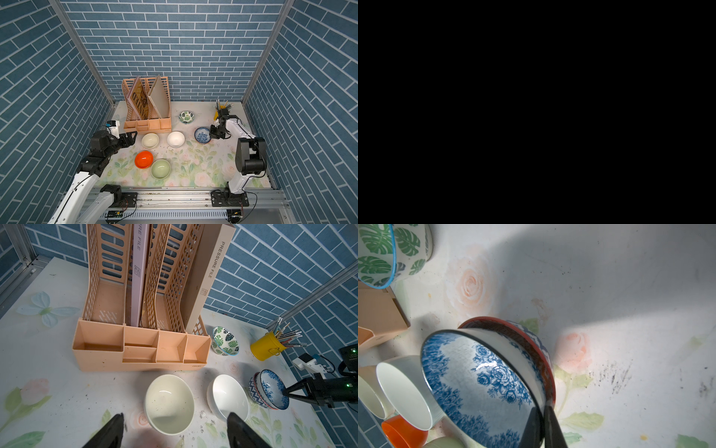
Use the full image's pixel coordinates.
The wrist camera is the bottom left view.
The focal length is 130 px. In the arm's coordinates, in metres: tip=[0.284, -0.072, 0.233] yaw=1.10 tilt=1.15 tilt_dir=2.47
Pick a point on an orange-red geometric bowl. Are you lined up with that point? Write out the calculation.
Orange-red geometric bowl: pixel (252, 388)
Going straight down, the gripper lands at: (131, 430)
Offset right in the image ≈ 0.357 m
Offset up in the image ≈ 0.116 m
Image right, in the arm's axes = (cos(yaw), sin(yaw)) = (cos(1.10), sin(1.10)) = (0.454, 0.891)
Image up, in the arm's axes = (-sin(yaw), cos(yaw)) = (-0.891, 0.454)
Move = offset right × image right + offset up × image up = 0.357 × (0.454, 0.891) + 0.116 × (-0.891, 0.454) = (0.059, 0.371) m
New position = tip + move = (0.284, -0.072) + (0.059, 0.371) = (0.343, 0.299) m
Length of the move = √(0.059² + 0.371²) = 0.376 m
Lined up (within 0.02 m)? 0.376 ≥ 0.02, so no
